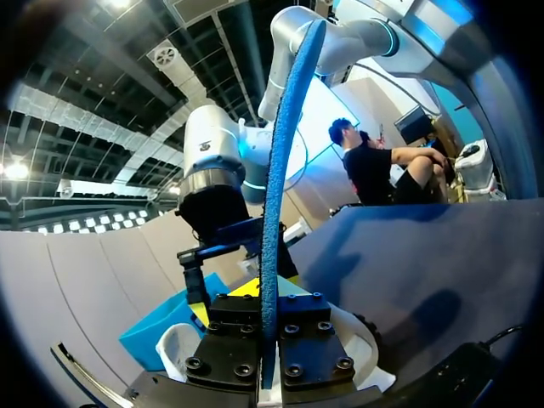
[INFO] distance camera to the spot at (219,139): 10 in.
[INFO] the spot at (336,109) depth value: 57 in.
[INFO] distance camera to the spot at (344,344): 4 in.
[INFO] depth of the spot at (246,173): 14 in.
[INFO] the spot at (395,259) vs the spot at (304,230) nearer: The spot at (395,259).
[INFO] the spot at (392,109) distance to camera: 75 in.
